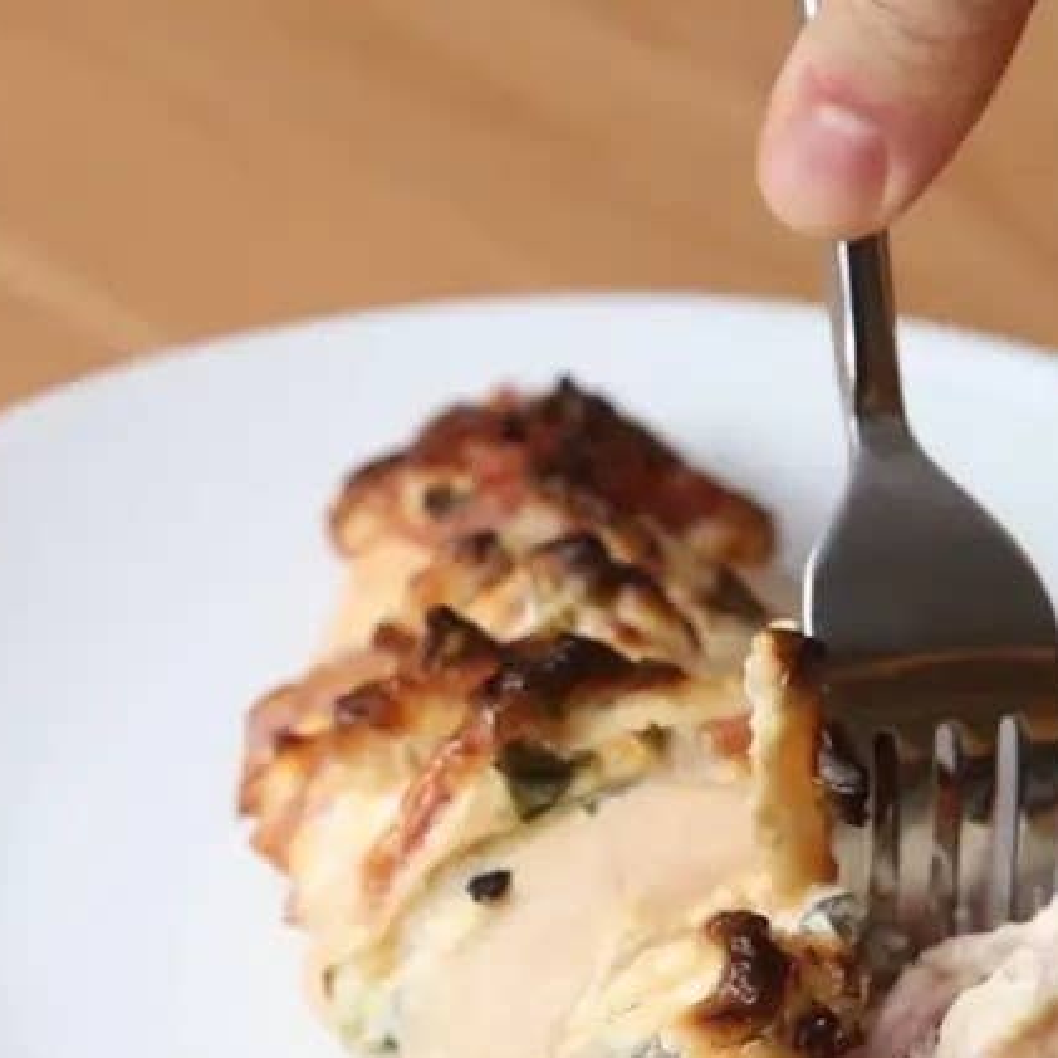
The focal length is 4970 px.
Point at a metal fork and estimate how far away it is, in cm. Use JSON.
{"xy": [933, 662], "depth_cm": 52.3}
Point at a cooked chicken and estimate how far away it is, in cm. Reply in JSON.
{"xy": [664, 910], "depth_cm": 50.6}
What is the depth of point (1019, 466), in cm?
62.3
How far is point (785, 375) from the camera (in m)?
0.645
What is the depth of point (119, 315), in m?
0.716
